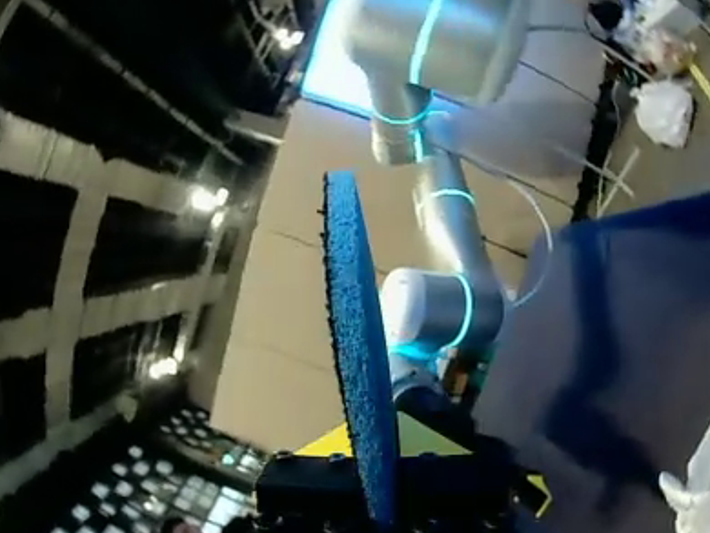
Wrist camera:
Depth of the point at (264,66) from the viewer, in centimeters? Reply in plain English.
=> Along the camera's viewing axis, the point at (264,66) is 643.5 cm out.
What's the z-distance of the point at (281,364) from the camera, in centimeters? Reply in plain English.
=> Looking through the camera, the point at (281,364) is about 248.6 cm away.
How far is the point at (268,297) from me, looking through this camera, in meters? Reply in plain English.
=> The camera is separated from the point at (268,297) by 2.411 m.
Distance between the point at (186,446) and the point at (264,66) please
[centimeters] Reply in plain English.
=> The point at (186,446) and the point at (264,66) sit about 738.4 cm from each other.
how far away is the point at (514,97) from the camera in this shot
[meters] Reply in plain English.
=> The estimated depth of the point at (514,97) from the camera is 2.086 m.
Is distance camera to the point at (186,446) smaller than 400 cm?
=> No.
